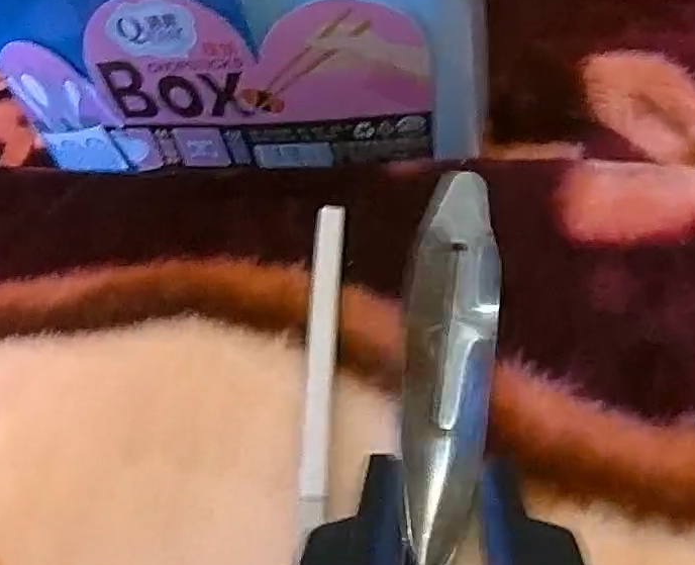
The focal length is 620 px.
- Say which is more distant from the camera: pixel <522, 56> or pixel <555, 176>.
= pixel <522, 56>
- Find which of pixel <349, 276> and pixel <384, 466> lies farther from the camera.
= pixel <349, 276>
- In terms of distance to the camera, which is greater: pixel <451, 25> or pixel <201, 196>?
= pixel <201, 196>
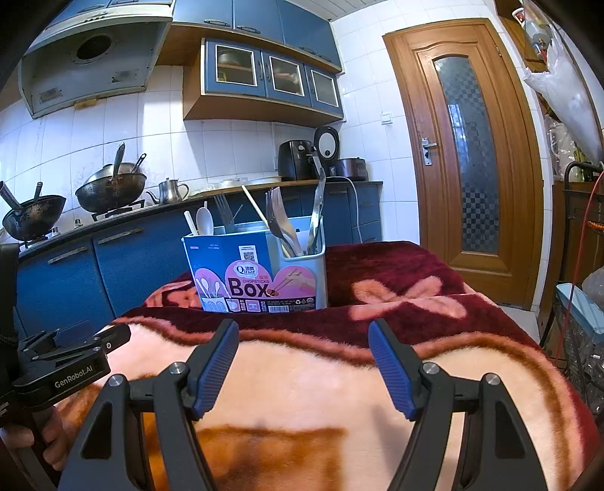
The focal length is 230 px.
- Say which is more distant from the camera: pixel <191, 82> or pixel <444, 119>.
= pixel <444, 119>
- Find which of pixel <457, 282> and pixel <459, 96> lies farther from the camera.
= pixel <459, 96>
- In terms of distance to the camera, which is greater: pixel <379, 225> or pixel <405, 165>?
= pixel <379, 225>
